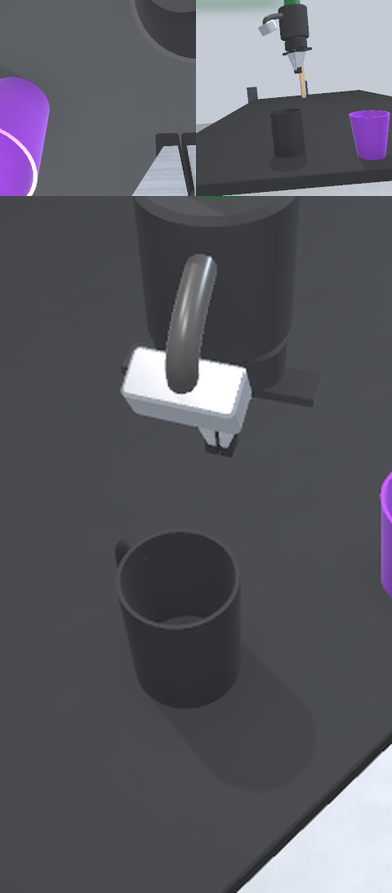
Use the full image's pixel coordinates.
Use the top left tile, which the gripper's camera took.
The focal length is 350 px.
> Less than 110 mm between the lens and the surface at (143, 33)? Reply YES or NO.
NO
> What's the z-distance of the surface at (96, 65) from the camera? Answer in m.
0.338 m
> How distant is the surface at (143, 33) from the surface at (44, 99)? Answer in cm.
17.6 cm
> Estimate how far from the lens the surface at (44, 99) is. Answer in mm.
353 mm
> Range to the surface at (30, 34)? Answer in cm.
33.1 cm
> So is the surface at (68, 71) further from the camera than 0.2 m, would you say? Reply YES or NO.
YES
